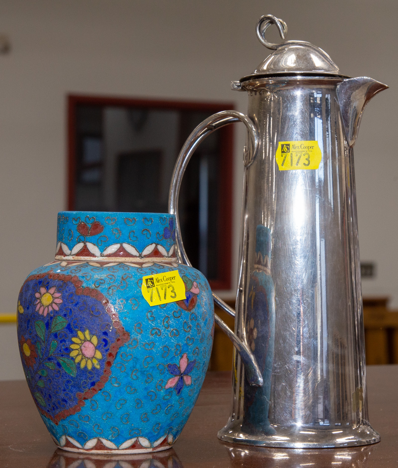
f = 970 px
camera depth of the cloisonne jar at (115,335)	57.6 centimetres
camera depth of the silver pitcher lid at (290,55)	64.0 centimetres
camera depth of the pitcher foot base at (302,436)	62.1 centimetres
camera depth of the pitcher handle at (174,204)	65.1 centimetres
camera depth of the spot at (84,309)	57.8 centimetres
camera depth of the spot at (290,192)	63.4 centimetres
